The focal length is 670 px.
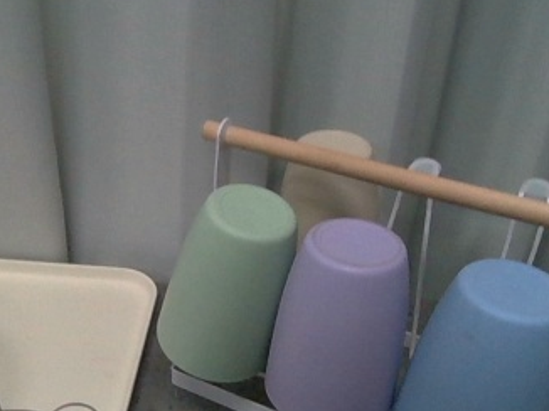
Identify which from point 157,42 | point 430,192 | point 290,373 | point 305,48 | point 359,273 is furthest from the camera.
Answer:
point 305,48

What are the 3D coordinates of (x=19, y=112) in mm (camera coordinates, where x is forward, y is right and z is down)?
(508, -196, -72)

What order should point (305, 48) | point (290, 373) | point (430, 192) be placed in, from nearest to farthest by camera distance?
point (290, 373)
point (430, 192)
point (305, 48)

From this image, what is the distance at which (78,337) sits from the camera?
20.21 inches

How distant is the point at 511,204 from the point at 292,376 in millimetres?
154

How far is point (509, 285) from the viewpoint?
1.096 feet

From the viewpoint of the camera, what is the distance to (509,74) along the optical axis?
54.6cm

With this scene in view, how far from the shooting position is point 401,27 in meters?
0.50

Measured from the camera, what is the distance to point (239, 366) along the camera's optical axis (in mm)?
403

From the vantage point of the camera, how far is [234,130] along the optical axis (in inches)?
18.36

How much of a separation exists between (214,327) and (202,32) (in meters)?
0.22

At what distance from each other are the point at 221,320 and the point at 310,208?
0.12 meters

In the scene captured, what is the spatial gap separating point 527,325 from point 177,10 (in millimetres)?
312

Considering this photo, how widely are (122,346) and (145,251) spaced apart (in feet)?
0.35

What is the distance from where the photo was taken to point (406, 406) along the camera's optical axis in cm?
36.3

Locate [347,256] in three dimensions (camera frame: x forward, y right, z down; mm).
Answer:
(346, 36, 27)

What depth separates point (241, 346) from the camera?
1.288 ft

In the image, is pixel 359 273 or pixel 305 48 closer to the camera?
pixel 359 273

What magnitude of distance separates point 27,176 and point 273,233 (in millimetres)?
268

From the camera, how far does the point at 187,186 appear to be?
21.42 inches

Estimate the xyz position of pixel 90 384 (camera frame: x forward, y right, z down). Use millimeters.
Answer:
(466, -134, 130)

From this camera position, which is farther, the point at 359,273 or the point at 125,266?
the point at 125,266

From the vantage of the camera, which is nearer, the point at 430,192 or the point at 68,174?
the point at 430,192
